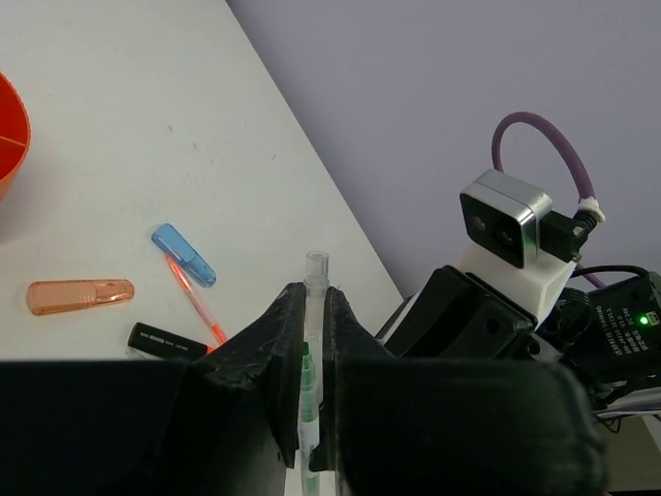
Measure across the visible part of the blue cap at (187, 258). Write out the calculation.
Physical span ≈ 8.4 cm
Opposite edges: (157, 228), (213, 284)
Span in pixels = sqrt((213 - 157)^2 + (284 - 228)^2) = 79 px
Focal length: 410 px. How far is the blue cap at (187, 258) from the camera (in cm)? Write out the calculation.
Distance from the camera = focal length * physical span / span in pixels = 410 * 8.4 / 79 = 43.6 cm
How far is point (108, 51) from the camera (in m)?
0.50
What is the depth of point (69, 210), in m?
0.38
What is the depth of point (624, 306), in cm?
23.0
